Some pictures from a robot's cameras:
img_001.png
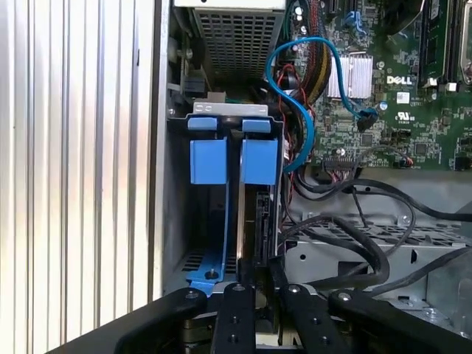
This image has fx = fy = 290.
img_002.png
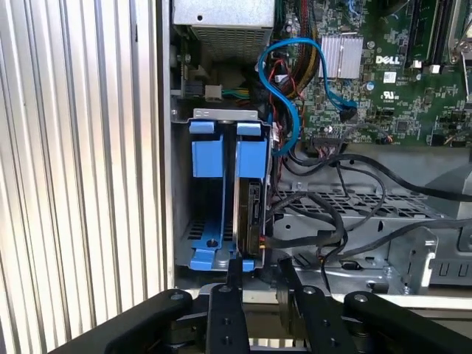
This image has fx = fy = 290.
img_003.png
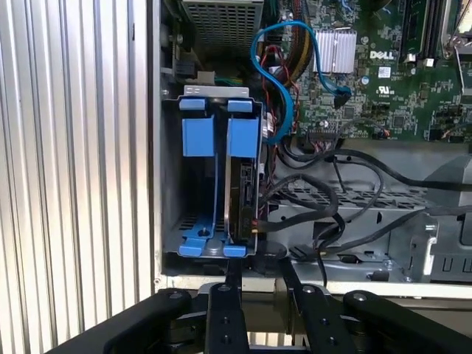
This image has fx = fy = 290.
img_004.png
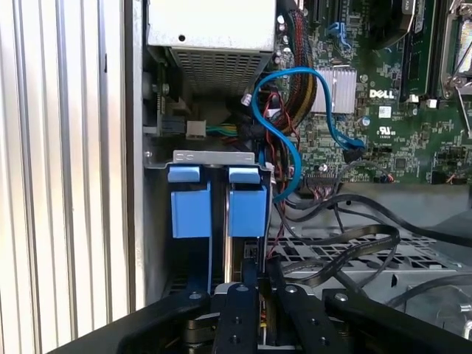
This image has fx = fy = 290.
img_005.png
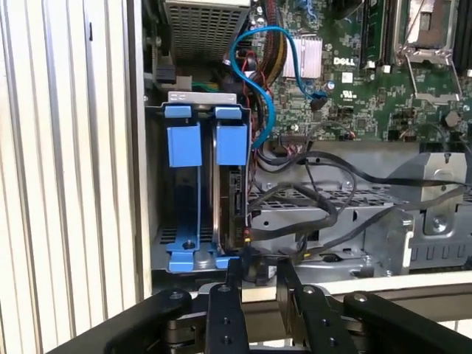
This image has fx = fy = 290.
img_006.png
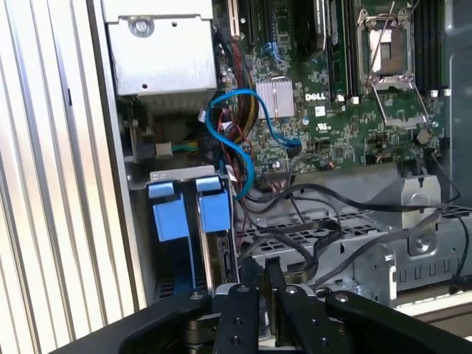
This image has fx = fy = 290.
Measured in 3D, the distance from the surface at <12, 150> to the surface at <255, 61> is twenty-nine centimetres.
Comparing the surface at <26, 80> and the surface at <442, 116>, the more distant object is the surface at <442, 116>.
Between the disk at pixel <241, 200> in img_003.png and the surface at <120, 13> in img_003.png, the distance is twenty-eight centimetres.
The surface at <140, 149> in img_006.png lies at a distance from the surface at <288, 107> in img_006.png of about twenty centimetres.
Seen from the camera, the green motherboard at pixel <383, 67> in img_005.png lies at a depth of thirty-three centimetres.
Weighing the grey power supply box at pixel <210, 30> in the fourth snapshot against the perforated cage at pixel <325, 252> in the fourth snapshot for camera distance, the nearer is the grey power supply box.
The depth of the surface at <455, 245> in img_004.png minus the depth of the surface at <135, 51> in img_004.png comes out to twelve centimetres.
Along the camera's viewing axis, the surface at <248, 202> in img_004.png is sixteen centimetres out.
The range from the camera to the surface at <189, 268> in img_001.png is twenty-two centimetres.
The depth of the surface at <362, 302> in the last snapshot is ten centimetres.
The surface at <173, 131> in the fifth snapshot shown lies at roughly nineteen centimetres from the camera.
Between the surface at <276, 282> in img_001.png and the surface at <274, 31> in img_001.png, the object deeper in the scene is the surface at <274, 31> in img_001.png.
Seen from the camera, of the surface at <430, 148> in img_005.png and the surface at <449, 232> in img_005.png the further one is the surface at <430, 148> in img_005.png.
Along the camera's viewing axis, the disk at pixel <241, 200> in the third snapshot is twenty-one centimetres out.
